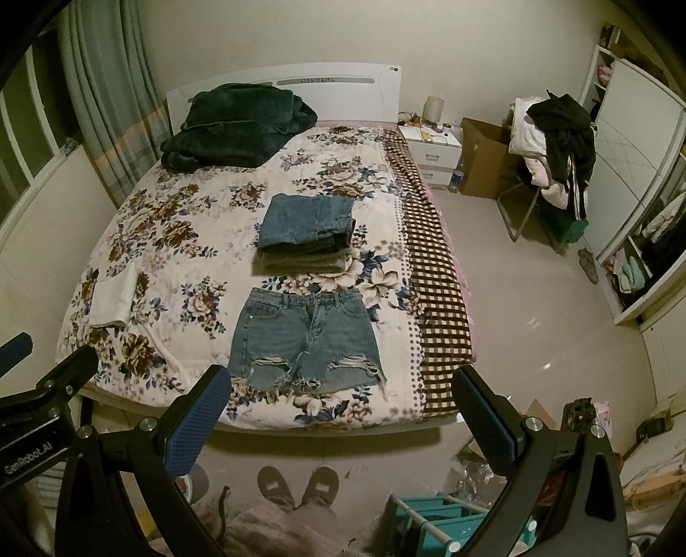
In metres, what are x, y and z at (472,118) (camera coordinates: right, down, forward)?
(1.150, -1.501, 1.751)

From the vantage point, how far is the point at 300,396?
710 millimetres

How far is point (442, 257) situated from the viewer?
3.184ft

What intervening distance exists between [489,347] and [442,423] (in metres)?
0.760

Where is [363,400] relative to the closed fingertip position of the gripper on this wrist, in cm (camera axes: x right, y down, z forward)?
(6.1, 28.2, 58.2)

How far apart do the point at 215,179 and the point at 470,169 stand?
189.3 cm

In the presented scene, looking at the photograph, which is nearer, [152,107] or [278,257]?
[278,257]

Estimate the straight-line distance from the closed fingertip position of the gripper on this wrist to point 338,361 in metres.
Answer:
0.648

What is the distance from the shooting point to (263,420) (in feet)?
2.227

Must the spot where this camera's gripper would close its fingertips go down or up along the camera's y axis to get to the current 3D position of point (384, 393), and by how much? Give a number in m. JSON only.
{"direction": "down", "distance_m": 0.267}

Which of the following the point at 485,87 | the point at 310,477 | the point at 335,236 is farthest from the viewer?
the point at 485,87

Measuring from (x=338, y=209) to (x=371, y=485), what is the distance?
113.9cm

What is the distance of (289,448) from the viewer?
3.263 ft

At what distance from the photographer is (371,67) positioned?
1413 mm

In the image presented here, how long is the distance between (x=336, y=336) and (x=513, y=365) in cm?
116.2

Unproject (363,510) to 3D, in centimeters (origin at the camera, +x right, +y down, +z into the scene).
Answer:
(9.8, 97.4, 86.1)

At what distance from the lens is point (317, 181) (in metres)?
1.218

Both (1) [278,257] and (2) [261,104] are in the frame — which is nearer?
(1) [278,257]

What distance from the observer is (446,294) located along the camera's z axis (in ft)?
2.897

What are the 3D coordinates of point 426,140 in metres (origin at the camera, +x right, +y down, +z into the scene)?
(0.621, -1.089, 1.647)

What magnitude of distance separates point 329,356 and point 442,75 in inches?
85.14

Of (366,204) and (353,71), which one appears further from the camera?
(353,71)

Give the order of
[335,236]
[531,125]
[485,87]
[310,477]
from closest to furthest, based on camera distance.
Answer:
1. [335,236]
2. [310,477]
3. [531,125]
4. [485,87]

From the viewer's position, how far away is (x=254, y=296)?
2.766 ft

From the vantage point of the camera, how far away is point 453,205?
197.7cm

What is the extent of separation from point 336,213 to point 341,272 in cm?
20.7

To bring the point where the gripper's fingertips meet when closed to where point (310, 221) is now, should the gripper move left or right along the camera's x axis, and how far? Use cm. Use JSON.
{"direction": "left", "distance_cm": 10.0}
